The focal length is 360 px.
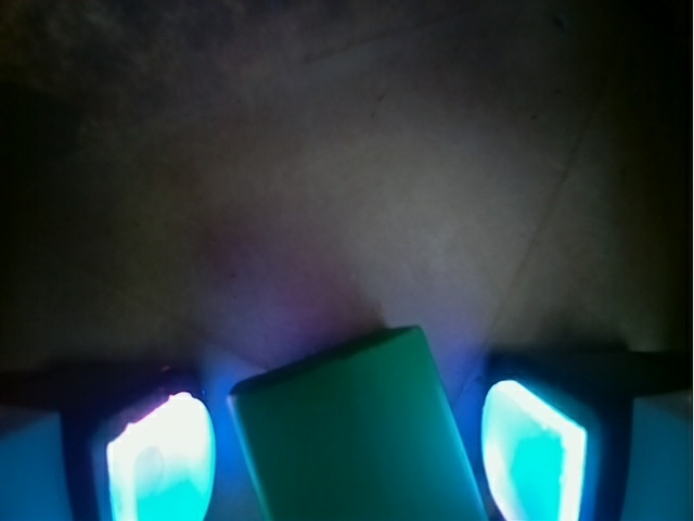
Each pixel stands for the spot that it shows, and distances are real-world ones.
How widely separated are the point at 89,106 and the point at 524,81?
10.7 centimetres

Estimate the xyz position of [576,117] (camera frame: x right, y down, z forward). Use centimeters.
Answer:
(6.2, -3.7, 8.5)

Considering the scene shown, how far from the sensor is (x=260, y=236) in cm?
8.5

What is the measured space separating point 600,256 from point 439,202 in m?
0.04

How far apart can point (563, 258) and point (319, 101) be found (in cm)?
7.1

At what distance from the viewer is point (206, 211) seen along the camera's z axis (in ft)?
0.28

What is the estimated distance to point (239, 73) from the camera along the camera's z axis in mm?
83

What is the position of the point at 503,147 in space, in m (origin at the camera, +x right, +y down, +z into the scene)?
(0.042, -0.029, 0.085)

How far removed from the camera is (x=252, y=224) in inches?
3.33

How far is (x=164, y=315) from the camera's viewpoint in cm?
8.5

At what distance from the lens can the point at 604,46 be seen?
0.09 m

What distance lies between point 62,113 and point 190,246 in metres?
0.05

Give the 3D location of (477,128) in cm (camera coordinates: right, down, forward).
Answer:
(3.6, -3.3, 8.5)

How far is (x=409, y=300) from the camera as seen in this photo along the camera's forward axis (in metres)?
0.09

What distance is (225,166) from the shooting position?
84mm

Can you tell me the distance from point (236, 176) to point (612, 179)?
94mm

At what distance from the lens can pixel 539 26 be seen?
84 millimetres

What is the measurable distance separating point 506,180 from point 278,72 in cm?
6.1
